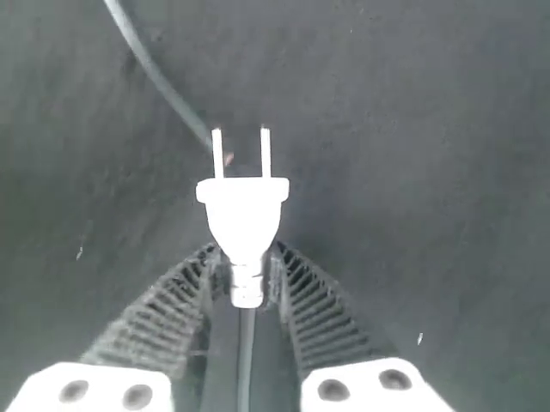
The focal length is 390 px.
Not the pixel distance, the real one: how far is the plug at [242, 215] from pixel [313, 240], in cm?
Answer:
5.7 centimeters
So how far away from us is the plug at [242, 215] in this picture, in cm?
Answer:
11.1 centimeters
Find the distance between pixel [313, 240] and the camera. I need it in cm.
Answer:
16.0 centimeters
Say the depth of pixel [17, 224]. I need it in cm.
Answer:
15.6 centimeters
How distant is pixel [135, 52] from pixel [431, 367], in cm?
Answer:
17.7 centimeters
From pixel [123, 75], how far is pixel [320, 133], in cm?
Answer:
8.1 centimeters
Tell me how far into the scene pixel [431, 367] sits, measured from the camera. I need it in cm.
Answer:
16.4 centimeters
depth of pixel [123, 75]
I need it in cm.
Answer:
15.5 centimeters
